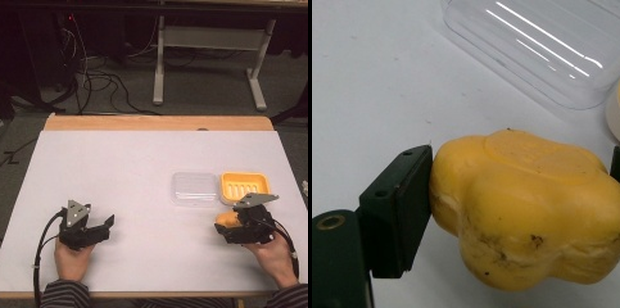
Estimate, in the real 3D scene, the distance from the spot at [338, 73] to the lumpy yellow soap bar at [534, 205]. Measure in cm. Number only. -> 16.9
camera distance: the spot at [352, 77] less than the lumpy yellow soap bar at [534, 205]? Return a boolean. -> false
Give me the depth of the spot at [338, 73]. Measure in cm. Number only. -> 18.9
